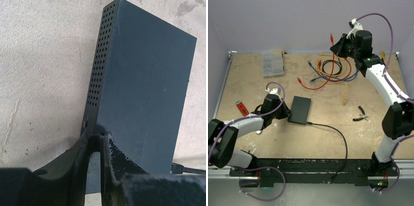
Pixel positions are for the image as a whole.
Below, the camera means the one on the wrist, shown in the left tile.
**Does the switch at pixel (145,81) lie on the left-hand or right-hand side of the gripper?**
Right.

